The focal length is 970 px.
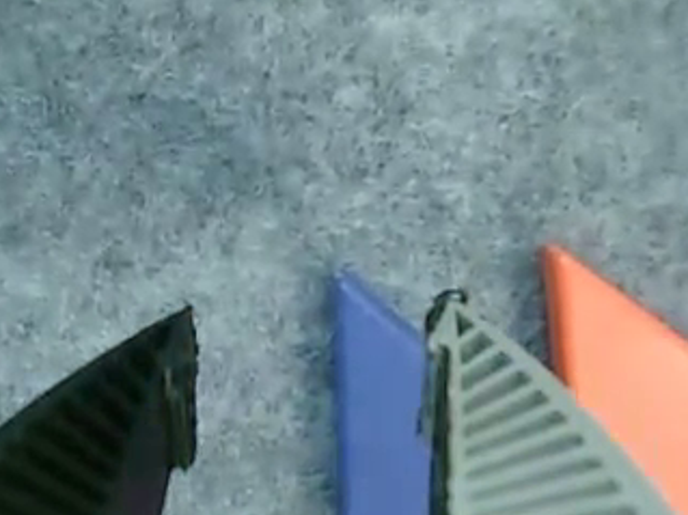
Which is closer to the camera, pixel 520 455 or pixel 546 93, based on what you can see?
pixel 520 455

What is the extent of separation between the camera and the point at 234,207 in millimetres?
152

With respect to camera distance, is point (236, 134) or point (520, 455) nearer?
point (520, 455)

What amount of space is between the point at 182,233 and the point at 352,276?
0.028 m

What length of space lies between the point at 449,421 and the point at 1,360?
0.280ft

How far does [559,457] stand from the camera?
0.101 meters

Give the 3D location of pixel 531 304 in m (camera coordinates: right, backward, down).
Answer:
(0.029, -0.160, 0.007)

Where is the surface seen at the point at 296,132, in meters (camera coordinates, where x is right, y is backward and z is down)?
(-0.007, -0.149, -0.019)

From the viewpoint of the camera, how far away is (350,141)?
0.150 meters

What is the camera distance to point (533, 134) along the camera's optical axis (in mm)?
152

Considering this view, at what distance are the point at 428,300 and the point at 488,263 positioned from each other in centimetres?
1.1

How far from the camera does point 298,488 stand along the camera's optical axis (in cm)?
16.7

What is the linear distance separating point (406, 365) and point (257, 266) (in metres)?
0.028

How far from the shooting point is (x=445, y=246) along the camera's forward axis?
15.6 centimetres

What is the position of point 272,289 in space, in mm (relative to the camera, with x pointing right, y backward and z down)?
(-11, -157, 5)

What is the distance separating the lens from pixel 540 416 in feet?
0.351

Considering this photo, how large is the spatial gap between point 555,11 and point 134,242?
0.240ft

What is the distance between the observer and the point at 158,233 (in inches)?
6.02

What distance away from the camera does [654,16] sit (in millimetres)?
148

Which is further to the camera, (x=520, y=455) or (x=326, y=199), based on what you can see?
(x=326, y=199)
